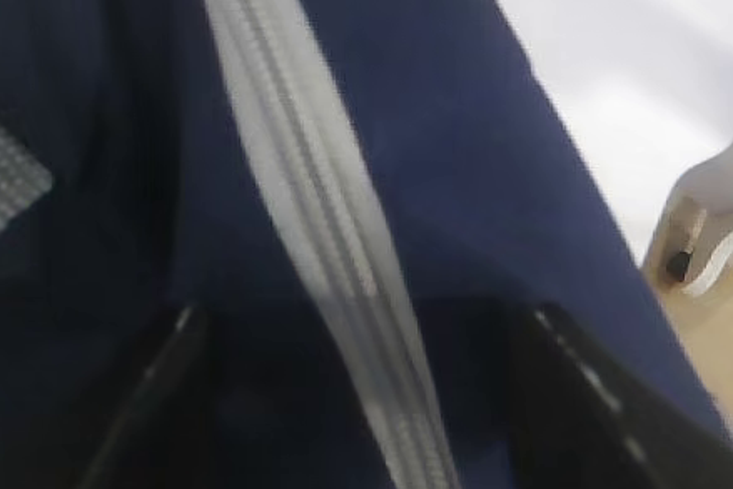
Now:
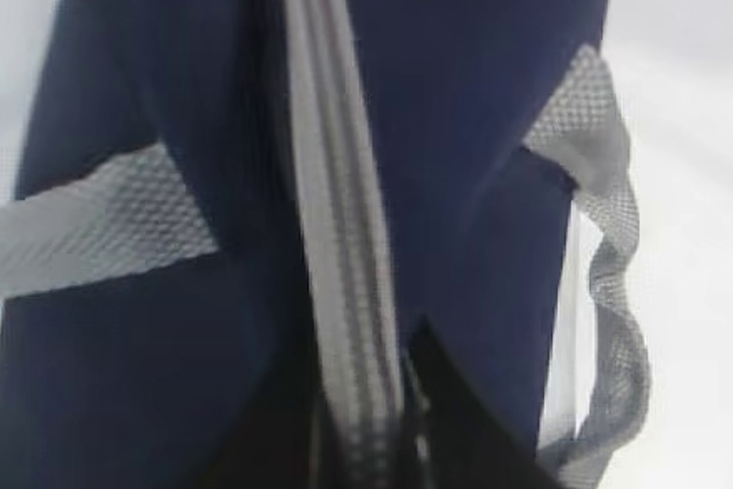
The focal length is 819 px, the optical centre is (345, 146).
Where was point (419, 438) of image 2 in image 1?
on the gripper
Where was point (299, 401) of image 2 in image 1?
on the gripper
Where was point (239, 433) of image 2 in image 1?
on the gripper
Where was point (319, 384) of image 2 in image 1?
on the gripper
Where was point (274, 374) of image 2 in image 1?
on the gripper
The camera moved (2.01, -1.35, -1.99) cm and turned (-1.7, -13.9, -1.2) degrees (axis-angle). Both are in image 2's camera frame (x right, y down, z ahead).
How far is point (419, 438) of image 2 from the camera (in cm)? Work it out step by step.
In image 1: it moves with the camera, so can't triangulate
Depth by eye ~ 8.2 cm
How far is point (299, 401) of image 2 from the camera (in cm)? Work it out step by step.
In image 1: it moves with the camera, so can't triangulate
Depth by eye ~ 8.8 cm
